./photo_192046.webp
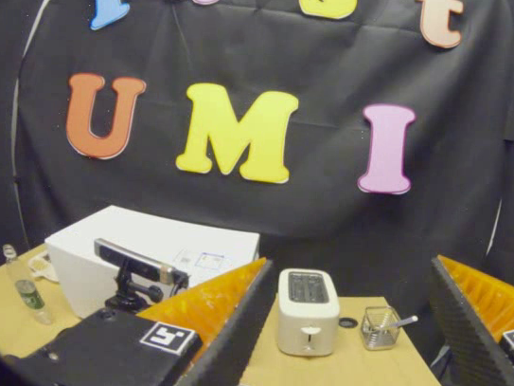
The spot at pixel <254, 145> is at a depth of 916 millimetres.
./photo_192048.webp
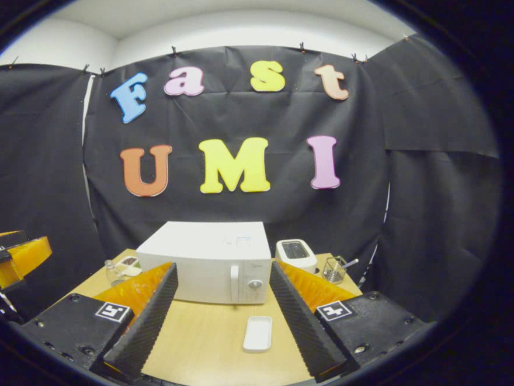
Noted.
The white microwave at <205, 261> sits 472 millimetres from the camera.
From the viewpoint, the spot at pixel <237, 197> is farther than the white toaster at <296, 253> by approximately 308 millimetres.
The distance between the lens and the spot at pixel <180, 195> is 923 millimetres.
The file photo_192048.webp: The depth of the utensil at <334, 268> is 664 millimetres.
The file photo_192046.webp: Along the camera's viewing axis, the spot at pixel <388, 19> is 776 millimetres out.
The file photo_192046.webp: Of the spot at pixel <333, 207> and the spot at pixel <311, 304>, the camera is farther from the spot at pixel <333, 207>.
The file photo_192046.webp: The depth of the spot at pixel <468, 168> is 826 millimetres.
